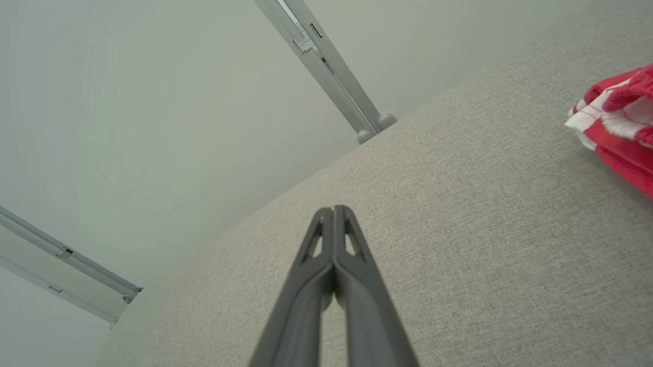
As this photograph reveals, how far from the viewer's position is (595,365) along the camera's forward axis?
0.138 m

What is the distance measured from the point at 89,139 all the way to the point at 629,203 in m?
0.962

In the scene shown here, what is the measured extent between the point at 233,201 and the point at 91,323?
0.562 metres

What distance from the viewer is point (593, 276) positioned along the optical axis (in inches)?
6.35

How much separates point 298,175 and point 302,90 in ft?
0.727

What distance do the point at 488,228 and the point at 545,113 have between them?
0.393 ft

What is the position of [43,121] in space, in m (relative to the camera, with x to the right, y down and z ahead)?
(-0.680, -0.149, 0.724)

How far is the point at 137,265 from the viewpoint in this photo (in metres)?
0.997

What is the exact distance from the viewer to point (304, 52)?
0.667 metres

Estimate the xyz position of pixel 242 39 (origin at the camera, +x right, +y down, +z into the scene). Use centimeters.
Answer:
(-17.4, -30.0, 65.2)

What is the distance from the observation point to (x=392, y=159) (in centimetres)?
35.5

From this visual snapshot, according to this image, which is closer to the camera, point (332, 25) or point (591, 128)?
point (591, 128)

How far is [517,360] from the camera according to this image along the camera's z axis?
15.8 centimetres

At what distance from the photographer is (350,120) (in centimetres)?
74.6

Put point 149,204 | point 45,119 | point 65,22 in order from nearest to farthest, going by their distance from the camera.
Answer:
point 65,22 < point 45,119 < point 149,204

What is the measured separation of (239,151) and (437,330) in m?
0.682

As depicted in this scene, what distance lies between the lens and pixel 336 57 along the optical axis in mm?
674

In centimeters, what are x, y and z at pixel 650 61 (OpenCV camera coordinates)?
(24.6, -9.3, 22.9)

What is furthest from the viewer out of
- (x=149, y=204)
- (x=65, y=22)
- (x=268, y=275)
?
(x=149, y=204)

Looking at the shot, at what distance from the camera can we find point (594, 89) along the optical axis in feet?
0.642

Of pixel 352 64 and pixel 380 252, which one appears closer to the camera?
pixel 380 252

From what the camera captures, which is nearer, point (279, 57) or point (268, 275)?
point (268, 275)

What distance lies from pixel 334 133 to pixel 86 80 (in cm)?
57.0
